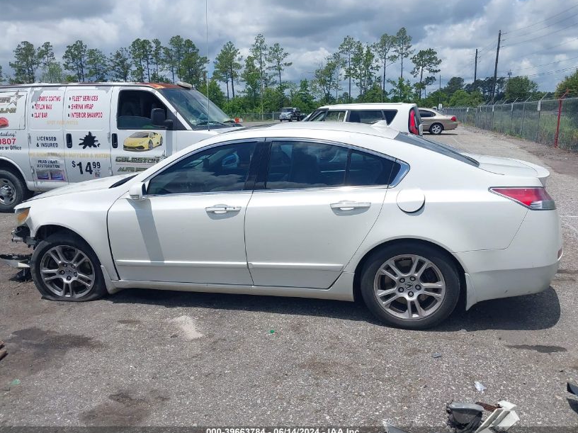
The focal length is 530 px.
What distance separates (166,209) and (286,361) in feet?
5.56

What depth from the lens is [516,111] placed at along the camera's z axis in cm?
2838

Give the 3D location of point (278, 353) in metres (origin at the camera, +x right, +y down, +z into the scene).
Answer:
(-0.08, 1.02, 3.95)

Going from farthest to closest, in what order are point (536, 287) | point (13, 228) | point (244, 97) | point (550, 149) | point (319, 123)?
point (244, 97) > point (550, 149) > point (13, 228) > point (319, 123) > point (536, 287)

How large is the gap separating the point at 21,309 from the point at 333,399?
3199 millimetres

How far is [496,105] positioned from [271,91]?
2849cm

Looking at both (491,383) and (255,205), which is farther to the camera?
(255,205)

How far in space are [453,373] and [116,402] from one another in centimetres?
223

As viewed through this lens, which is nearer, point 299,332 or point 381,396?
point 381,396

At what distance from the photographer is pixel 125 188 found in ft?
15.8

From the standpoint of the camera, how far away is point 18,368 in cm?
383

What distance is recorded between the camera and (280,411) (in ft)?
10.6

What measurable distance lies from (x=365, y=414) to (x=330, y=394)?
0.97 feet

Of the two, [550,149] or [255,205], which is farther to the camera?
[550,149]

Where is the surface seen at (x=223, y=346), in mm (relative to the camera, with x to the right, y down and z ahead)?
(-506, 1001, 4084)

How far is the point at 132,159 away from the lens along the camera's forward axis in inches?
320

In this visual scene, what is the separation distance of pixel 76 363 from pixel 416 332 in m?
2.60

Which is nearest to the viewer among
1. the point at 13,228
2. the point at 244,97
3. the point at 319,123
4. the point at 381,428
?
the point at 381,428

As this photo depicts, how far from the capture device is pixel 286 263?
4.35m

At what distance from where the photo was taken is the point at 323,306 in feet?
15.7

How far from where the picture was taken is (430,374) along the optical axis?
3592 millimetres

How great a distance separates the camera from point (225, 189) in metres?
4.51

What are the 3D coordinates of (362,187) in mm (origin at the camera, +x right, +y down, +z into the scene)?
(585, -232, 4220)
